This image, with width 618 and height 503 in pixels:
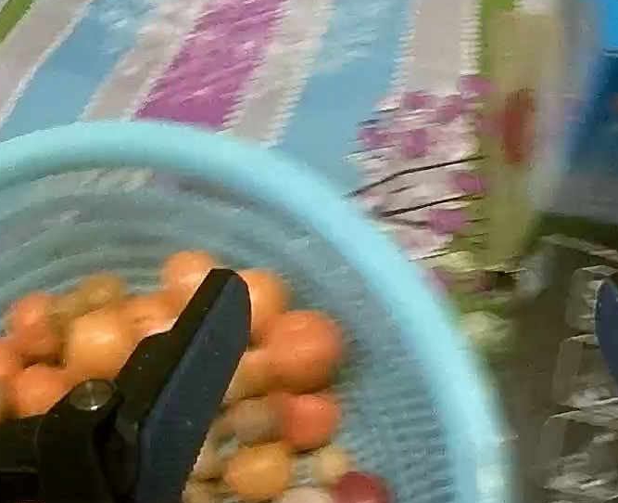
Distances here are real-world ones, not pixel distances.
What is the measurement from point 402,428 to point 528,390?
0.064 meters

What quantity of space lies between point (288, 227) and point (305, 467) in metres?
0.122

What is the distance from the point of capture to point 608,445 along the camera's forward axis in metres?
0.192

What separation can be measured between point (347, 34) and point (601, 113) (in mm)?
296

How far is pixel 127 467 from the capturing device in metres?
0.077

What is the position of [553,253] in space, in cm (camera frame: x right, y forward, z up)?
(10.7, 23.7, -0.4)

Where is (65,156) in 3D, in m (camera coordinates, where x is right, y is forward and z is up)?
(-0.133, 0.287, 0.044)

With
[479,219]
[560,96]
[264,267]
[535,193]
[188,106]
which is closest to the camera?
[560,96]

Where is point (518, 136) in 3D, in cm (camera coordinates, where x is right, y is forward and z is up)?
(13.4, 34.3, 7.2)

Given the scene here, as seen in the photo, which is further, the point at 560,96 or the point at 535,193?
the point at 535,193

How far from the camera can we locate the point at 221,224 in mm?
297

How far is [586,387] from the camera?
204 millimetres

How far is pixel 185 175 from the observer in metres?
0.287

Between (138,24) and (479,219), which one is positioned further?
(138,24)

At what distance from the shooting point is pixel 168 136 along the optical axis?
0.925 ft

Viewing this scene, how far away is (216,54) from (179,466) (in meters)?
0.409

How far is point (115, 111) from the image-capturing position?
415 mm

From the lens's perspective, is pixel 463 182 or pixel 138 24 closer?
pixel 463 182

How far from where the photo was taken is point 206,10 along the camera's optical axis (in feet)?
1.550

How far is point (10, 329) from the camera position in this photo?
1.030 ft

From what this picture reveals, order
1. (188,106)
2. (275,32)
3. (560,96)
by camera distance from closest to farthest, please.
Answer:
(560,96) → (188,106) → (275,32)

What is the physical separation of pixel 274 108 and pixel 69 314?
0.212 m

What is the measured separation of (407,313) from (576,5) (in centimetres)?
16.7
